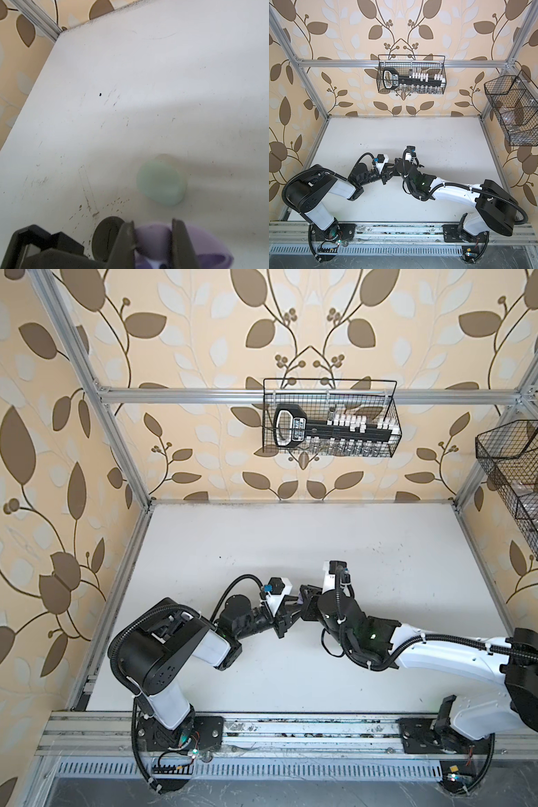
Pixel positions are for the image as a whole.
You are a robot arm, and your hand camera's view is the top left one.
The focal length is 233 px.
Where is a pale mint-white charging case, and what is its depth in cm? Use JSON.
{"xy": [162, 180], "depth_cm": 26.2}
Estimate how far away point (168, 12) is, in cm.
47.2
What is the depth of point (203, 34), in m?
0.387
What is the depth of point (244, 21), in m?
0.354
